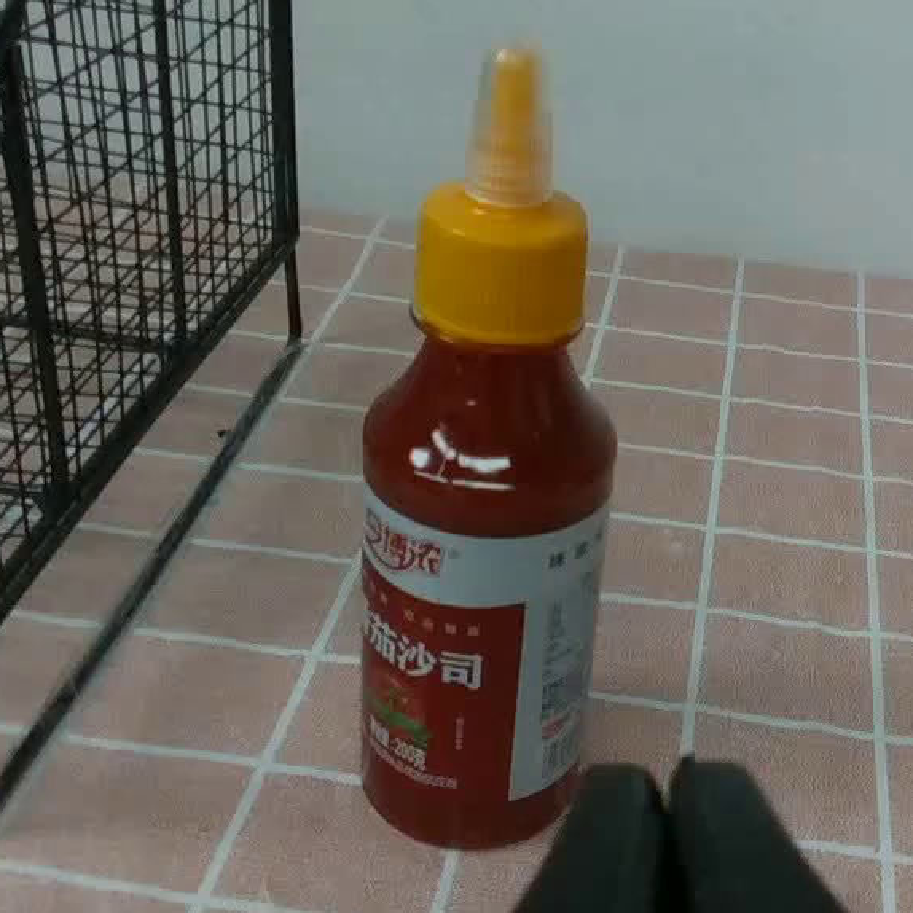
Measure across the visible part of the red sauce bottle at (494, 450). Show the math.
Real span ~ 4.9 cm
Edge pixels: (362, 449), (615, 452)
Span in the image = sqrt((615 - 362)**2 + (452 - 449)**2) = 253 px
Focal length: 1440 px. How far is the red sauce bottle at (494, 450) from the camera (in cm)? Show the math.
Depth = focal length * real span / span in the image = 1440 * 4.9 / 253 = 27.9 cm
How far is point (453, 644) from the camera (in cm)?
28.9
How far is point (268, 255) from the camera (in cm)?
48.7
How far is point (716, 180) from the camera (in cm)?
59.1
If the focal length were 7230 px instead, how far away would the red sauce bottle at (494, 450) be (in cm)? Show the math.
Depth = focal length * real span / span in the image = 7230 * 4.9 / 253 = 140.0 cm
